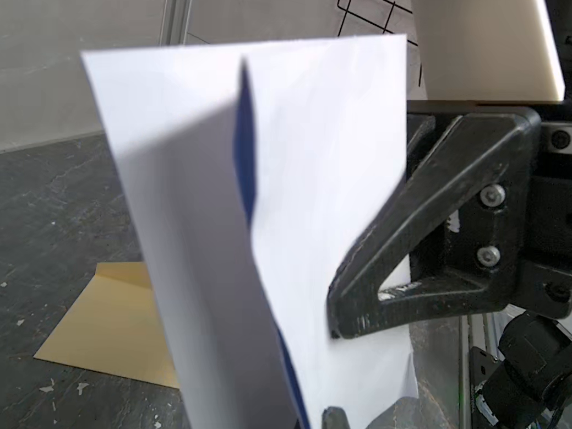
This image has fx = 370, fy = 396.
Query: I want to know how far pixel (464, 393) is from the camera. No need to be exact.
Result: Approximately 18 inches.
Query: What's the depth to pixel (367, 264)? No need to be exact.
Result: Approximately 4 inches.
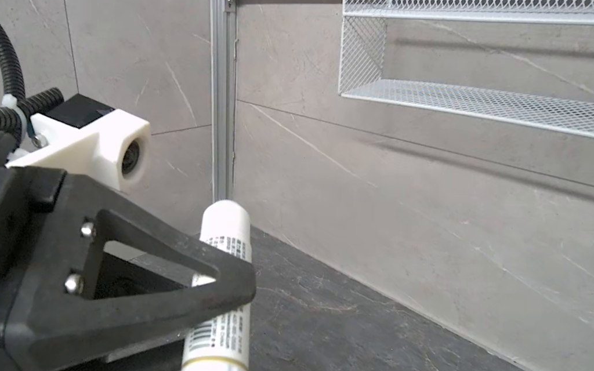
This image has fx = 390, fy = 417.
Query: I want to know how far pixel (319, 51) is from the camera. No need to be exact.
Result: Approximately 27 inches.
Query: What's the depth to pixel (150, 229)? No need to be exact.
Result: Approximately 6 inches.
